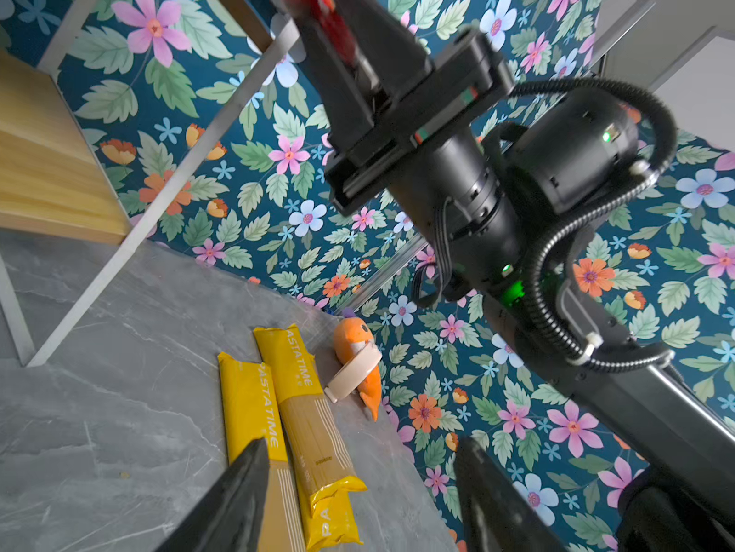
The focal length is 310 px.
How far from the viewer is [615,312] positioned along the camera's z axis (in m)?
0.672

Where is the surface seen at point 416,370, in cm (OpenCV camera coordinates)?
(13.5, 24.6, 85.8)

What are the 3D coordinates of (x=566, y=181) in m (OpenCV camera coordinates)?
(0.118, -0.052, 0.184)

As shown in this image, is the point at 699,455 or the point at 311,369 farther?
the point at 311,369

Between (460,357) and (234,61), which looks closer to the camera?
(234,61)

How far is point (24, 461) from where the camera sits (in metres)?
0.233

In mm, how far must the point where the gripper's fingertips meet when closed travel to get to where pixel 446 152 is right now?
134

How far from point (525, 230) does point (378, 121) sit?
12.0 centimetres

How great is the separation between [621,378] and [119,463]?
16.28 inches

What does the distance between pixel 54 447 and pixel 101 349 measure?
105 millimetres

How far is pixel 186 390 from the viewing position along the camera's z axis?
383mm

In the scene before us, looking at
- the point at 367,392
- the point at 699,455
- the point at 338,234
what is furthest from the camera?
the point at 338,234

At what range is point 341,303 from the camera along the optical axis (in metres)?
0.985

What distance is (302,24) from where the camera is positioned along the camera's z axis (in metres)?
0.136

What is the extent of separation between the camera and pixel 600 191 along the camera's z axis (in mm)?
187

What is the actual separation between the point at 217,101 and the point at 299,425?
1.524ft

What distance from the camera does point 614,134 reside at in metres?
0.178

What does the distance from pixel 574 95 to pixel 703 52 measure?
100.1 centimetres

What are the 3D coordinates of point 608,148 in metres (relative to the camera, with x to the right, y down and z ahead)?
(0.140, -0.069, 0.179)

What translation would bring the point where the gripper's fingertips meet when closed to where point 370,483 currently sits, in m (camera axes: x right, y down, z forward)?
(0.007, 0.296, 0.455)

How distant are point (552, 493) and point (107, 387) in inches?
31.49

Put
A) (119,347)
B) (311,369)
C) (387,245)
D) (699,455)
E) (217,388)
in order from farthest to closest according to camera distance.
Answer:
(387,245) > (311,369) > (217,388) > (119,347) > (699,455)

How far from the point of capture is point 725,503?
0.750 feet

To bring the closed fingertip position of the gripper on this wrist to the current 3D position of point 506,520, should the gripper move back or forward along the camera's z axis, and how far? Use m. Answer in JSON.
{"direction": "back", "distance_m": 0.028}

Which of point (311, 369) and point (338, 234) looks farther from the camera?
point (338, 234)

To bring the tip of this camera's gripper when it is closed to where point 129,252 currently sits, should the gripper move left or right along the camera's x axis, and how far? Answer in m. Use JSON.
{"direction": "left", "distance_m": 0.188}

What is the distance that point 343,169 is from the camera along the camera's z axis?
6.67 inches
